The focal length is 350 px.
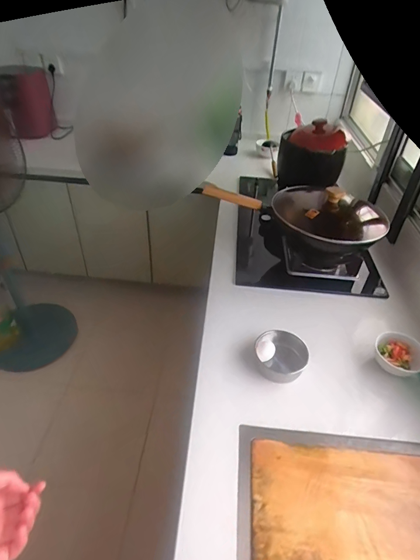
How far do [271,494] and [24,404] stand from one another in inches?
61.53

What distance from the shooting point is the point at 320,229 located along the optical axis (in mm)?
1043

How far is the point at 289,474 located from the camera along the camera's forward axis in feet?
2.046

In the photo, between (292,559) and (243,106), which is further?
(243,106)

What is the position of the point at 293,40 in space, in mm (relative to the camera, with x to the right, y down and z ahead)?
(387, -1111, 1632)

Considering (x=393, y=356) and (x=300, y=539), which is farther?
(x=393, y=356)

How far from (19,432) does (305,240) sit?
1644mm

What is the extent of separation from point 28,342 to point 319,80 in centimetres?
197.1

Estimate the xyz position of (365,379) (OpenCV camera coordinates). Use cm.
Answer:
(34.8, 22.2, 78.8)

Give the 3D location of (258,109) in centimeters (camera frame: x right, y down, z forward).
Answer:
(25.0, -88.7, 182.5)

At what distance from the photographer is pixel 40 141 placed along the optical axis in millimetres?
1887

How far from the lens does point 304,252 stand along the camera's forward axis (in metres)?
1.040

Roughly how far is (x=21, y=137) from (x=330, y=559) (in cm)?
207.1

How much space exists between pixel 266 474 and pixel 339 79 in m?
1.829

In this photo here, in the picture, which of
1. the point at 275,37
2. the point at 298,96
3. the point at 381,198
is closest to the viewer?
the point at 381,198

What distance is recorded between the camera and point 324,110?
1831 mm

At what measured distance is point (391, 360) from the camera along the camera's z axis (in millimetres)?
784

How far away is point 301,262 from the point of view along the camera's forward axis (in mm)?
1063

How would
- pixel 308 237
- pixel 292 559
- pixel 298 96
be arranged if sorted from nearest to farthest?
pixel 292 559, pixel 308 237, pixel 298 96

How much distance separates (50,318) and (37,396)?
39.2 cm

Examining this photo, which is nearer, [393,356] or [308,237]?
[393,356]

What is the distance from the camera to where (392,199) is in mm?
1284

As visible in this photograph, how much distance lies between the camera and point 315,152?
1233mm
